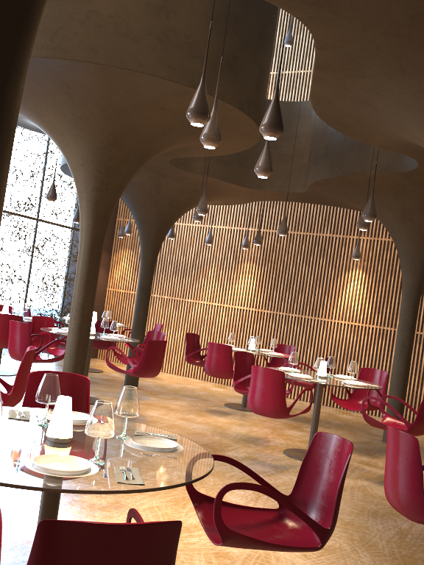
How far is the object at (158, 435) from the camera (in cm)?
389.9
